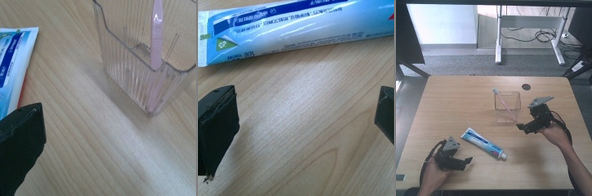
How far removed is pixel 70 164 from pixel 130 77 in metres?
0.116

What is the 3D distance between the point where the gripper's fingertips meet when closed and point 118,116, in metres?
0.110

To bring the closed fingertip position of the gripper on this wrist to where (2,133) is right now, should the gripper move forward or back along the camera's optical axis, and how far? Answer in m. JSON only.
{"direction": "back", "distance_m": 0.046}

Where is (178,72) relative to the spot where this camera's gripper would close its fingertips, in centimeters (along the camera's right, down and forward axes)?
(3.6, -2.4, 0.8)

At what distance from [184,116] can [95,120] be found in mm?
110

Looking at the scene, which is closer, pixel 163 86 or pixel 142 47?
pixel 163 86

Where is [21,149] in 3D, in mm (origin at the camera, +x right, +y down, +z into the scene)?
(-29, 19, 71)

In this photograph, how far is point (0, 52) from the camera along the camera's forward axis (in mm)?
247

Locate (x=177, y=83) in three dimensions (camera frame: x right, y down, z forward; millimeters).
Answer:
(63, -11, 134)

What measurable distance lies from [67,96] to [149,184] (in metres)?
0.144

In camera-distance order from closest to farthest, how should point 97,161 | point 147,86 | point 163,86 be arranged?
point 163,86
point 147,86
point 97,161

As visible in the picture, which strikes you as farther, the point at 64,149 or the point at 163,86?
the point at 64,149

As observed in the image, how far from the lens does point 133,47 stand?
26.7 cm

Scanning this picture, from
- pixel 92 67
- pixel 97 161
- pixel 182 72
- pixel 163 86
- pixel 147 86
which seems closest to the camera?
pixel 182 72

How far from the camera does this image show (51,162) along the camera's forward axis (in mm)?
202

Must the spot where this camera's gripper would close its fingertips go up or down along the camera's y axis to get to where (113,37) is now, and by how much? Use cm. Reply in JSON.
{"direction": "up", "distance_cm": 6.3}

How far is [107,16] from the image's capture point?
0.188m

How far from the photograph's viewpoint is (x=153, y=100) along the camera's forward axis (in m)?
0.180

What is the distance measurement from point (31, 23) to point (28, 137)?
279 millimetres

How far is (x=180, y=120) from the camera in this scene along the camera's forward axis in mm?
211

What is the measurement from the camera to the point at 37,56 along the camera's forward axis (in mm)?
270

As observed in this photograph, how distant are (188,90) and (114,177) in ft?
0.483

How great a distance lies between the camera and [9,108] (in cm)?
20.7

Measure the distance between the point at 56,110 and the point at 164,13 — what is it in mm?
178

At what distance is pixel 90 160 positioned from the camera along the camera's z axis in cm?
19.9

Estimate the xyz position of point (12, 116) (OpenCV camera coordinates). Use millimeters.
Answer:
(-35, 8, 77)

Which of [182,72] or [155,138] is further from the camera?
[155,138]
